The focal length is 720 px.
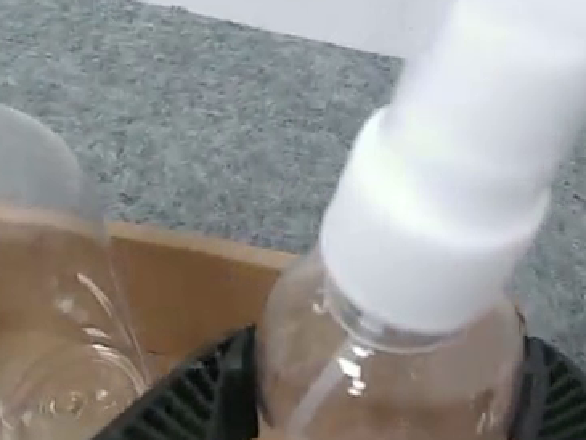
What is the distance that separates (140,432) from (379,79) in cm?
21.9

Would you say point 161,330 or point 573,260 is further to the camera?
point 573,260

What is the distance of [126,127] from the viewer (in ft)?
0.890

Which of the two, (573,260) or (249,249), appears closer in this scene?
(249,249)

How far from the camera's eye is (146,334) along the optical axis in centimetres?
19.4

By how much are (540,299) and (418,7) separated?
0.435 feet

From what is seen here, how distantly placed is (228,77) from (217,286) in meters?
0.135

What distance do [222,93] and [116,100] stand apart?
0.040m

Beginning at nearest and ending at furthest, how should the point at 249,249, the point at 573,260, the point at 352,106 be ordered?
the point at 249,249, the point at 573,260, the point at 352,106

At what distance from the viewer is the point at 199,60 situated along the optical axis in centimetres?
29.9

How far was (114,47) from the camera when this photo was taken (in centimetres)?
30.4

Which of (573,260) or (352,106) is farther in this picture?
(352,106)

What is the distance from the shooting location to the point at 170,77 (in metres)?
0.290

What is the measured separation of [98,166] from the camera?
0.259m

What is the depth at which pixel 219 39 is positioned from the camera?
1.013 feet

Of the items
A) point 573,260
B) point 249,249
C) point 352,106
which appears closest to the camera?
point 249,249

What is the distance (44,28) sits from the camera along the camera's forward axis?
312 millimetres

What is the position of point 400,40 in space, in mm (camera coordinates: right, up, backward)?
(45, 74, -297)

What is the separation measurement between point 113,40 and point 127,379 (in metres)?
0.165

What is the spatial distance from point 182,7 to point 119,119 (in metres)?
0.074

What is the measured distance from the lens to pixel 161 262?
17.3cm

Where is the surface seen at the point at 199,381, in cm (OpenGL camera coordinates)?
(-1.4, -2.5, -11.3)

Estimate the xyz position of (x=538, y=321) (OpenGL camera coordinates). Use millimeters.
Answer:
(72, -30, -207)
